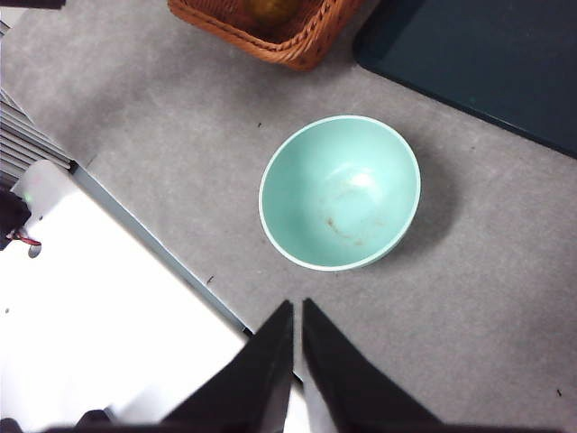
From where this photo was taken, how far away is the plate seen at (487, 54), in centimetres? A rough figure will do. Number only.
34
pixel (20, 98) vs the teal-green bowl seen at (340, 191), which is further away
pixel (20, 98)
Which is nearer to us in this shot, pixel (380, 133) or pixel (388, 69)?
pixel (380, 133)
